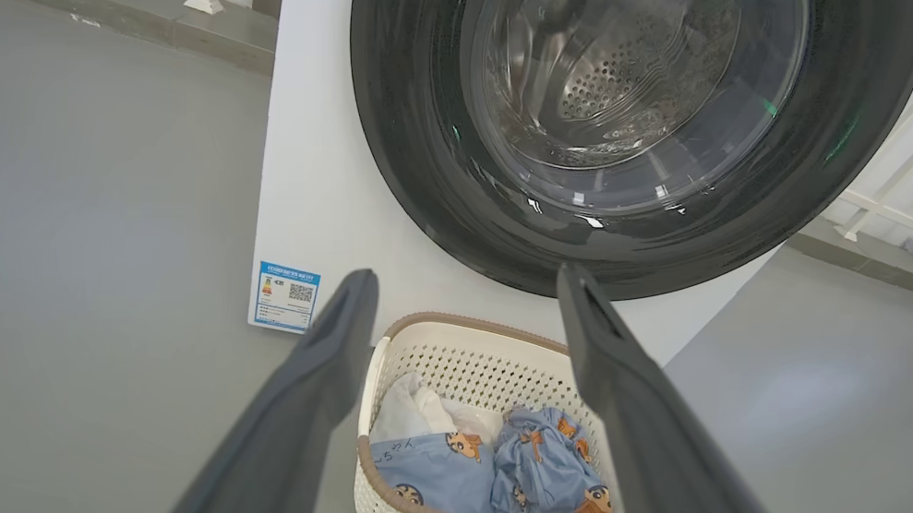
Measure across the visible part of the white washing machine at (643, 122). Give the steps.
Actual span: about 55.1 cm
Endpoints: (269, 122), (893, 122)
Span in the image = 893 - 269 = 624 px
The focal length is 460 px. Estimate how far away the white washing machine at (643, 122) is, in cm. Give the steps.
Distance = focal length * actual span / span in the image = 460 * 55.1 / 624 = 40.6 cm
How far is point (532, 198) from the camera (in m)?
0.460
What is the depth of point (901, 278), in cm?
159.2
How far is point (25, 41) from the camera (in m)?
0.875
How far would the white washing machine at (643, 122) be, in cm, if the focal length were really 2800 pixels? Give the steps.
Distance = focal length * actual span / span in the image = 2800 * 55.1 / 624 = 247.2 cm
